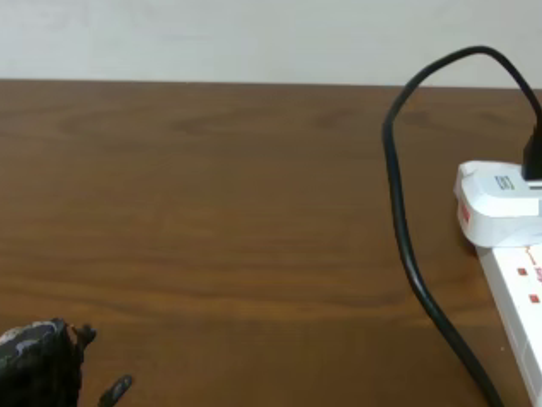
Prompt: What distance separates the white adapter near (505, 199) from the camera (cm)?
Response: About 32.9 centimetres.

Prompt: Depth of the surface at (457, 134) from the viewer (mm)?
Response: 485 millimetres from the camera.

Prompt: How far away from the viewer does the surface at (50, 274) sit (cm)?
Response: It's 37.2 centimetres away.

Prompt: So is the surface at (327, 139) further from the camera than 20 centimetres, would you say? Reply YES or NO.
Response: YES

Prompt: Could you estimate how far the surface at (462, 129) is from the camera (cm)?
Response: About 49.0 centimetres.

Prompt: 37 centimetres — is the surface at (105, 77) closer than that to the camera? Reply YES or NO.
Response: NO

